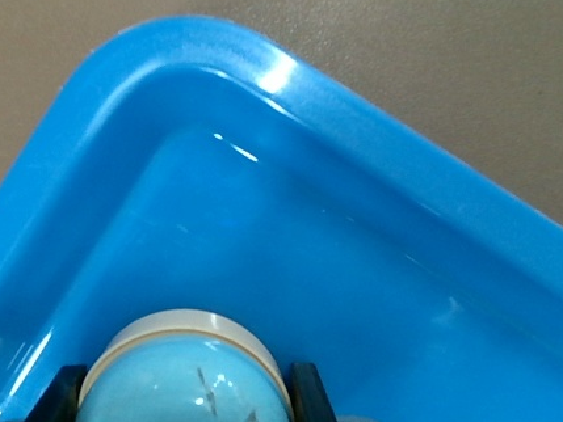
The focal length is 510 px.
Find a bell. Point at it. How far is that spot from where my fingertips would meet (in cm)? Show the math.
Where the fingertips would meet: pixel (187, 384), depth: about 16.4 cm
Bell: pixel (181, 418), depth: about 11.7 cm
Forward = object depth - fingertip depth = 11.7 - 16.4 = -4.7 cm
Right of the fingertips: about 0.2 cm
Down from the fingertips: about -0.9 cm
Total distance = sqrt(forward^2 + right^2 + down^2) = sqrt((-4.7)^2 + 0.2^2 + (-0.9)^2) = 4.8 cm
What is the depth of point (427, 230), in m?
0.14
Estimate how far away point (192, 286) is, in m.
0.16
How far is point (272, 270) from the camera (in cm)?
15.7
